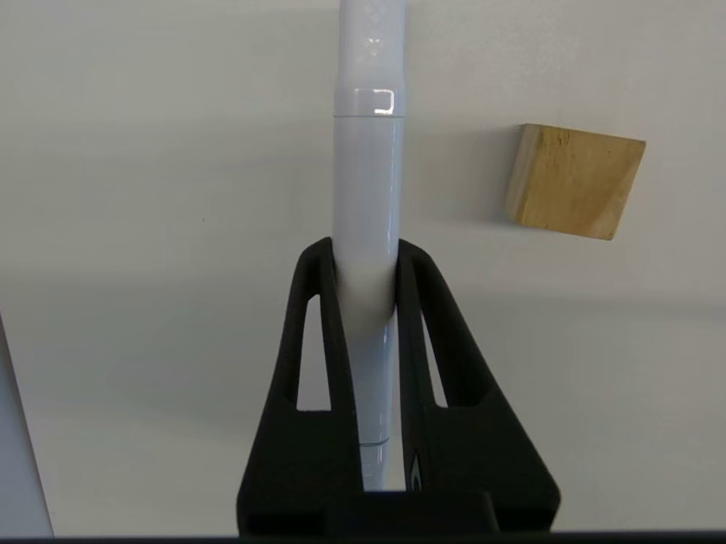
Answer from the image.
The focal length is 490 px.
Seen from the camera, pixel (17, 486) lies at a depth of 20.6 cm.
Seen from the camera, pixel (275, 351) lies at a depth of 17.7 cm.
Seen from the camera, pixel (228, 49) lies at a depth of 14.9 cm.
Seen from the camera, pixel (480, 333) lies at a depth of 16.5 cm.
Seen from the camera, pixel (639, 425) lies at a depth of 16.6 cm.
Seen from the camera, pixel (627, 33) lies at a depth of 13.6 cm.
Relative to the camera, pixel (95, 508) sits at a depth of 21.1 cm.
